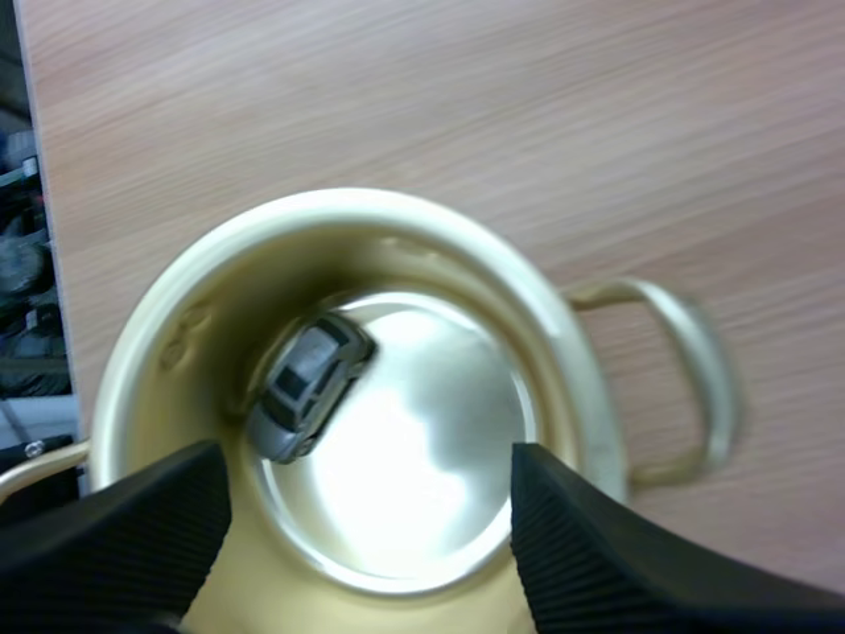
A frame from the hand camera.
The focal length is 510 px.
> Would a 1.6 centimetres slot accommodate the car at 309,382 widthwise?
no
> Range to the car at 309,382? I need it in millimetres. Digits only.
202
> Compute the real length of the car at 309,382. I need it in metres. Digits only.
0.068
